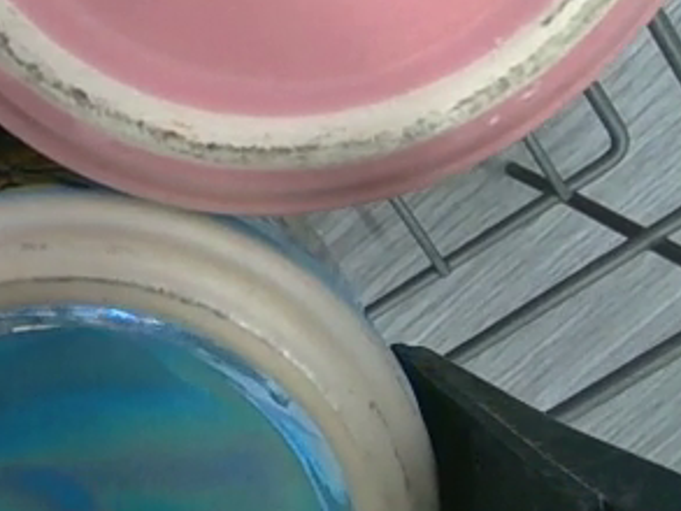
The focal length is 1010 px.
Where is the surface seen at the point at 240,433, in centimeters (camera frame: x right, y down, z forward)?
(-1.1, 1.9, 10.6)

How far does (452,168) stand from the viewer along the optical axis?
104 millimetres

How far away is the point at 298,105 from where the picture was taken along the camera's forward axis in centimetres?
9.6

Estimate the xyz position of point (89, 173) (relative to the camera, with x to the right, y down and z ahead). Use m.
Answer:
(-0.025, -0.008, 0.099)

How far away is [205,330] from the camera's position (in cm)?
10.2

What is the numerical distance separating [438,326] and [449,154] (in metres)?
0.161

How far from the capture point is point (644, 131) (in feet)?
0.839

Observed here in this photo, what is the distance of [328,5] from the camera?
95 millimetres

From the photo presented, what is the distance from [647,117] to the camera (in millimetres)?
255

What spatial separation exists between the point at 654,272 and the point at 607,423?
0.040 metres

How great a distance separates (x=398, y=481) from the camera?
0.113m

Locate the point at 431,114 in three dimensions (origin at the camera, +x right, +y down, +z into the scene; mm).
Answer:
(8, -13, 97)

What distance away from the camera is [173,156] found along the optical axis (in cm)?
9.5

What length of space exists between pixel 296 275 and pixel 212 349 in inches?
0.51

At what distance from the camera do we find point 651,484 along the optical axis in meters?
0.101

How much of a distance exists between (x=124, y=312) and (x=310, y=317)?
0.020m

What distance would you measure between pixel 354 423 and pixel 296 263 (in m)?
0.018
